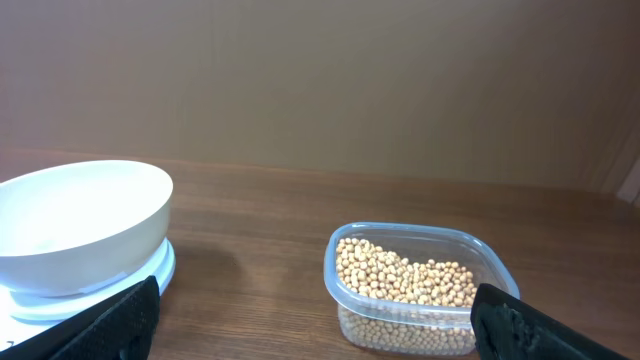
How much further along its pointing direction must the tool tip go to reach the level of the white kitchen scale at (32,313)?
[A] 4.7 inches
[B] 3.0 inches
[A]
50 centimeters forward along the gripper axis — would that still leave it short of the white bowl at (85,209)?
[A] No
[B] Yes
[A]
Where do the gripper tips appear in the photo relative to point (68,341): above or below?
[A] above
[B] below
[A]
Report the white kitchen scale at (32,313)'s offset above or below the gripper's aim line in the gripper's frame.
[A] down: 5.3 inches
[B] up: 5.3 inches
[A]
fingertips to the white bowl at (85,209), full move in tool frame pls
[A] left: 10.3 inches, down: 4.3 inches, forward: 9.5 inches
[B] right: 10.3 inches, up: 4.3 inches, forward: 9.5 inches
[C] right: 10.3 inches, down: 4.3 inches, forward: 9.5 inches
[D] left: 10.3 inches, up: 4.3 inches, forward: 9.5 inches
[A]
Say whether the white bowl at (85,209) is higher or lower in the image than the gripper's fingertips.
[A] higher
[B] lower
[A]
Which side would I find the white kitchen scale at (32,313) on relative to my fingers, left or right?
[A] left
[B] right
[A]
